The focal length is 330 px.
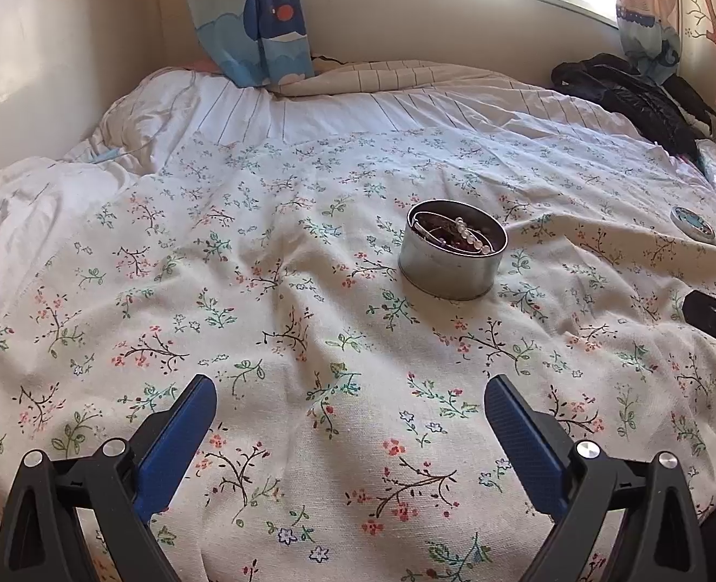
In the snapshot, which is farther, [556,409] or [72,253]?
[72,253]

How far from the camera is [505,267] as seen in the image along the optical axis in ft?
1.06

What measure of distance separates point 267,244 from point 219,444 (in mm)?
223

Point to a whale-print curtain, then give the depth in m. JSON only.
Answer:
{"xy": [251, 8], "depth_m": 0.657}

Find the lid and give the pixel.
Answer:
(693, 223)

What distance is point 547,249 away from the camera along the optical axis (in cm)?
32.1

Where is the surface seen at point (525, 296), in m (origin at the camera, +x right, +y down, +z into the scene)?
(0.155, 0.005, 0.281)

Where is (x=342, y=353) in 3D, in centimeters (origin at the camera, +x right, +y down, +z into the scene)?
(-1.0, 4.1, 21.6)

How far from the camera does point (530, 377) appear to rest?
212mm

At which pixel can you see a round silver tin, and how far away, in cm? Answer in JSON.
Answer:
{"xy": [451, 257], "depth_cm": 26.7}

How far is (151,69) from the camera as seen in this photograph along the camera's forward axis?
0.79 m

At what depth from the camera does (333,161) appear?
49.9cm

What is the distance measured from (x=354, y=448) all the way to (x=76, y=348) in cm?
22.6

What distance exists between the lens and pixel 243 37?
70.7 centimetres

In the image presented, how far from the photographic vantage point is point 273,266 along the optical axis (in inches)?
13.17

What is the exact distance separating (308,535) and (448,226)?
0.28 m

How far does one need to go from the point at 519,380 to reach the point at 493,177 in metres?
0.30

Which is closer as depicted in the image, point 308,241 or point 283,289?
point 283,289

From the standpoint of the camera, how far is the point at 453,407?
0.661ft

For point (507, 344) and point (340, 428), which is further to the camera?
point (507, 344)
